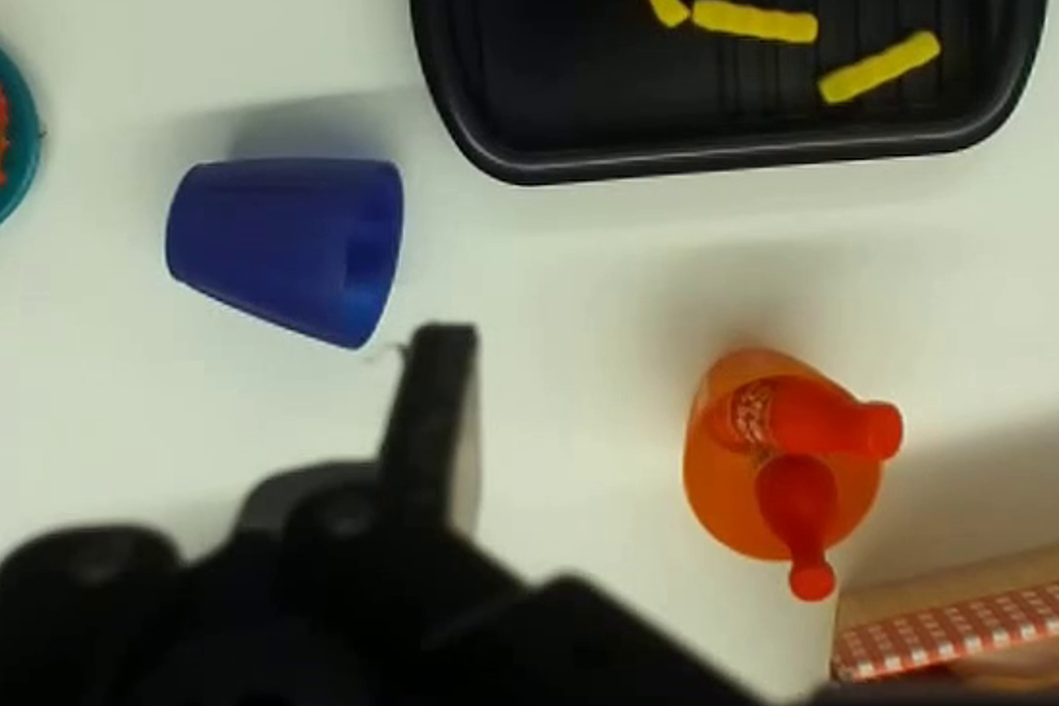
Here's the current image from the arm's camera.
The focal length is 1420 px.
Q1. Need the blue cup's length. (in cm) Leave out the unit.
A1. 9.4

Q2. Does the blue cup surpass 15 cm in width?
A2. no

